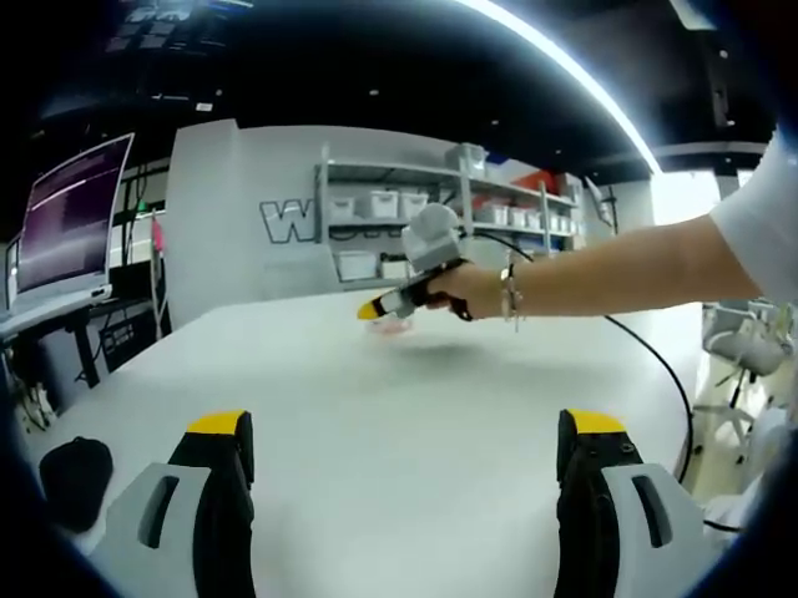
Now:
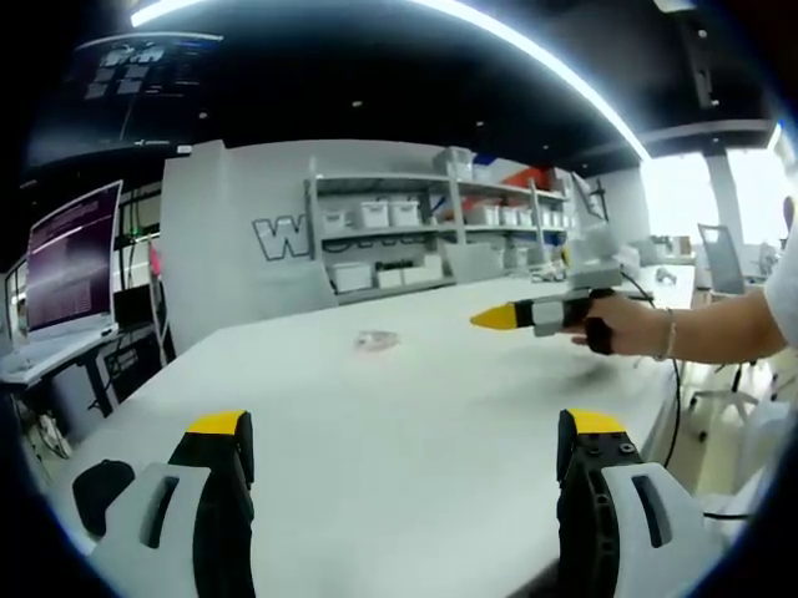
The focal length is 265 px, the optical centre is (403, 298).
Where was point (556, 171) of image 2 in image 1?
[567, 177]
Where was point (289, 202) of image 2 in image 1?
[298, 186]
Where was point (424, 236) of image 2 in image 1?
hidden
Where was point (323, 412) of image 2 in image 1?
[333, 398]
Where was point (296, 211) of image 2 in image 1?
[304, 195]
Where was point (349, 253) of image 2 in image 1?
[355, 242]
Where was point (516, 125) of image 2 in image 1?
[532, 127]
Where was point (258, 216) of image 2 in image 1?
[266, 198]
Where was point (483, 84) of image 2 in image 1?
[501, 83]
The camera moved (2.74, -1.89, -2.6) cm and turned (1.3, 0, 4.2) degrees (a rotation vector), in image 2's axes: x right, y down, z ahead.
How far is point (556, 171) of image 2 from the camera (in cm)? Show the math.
Match in image 1: (567, 177)
Lens distortion: too large to triangulate
Depth by eye ≈ 393.3 cm
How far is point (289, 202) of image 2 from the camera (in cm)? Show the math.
Match in image 1: (298, 186)
Lens distortion: too large to triangulate
Depth by eye ≈ 256.8 cm
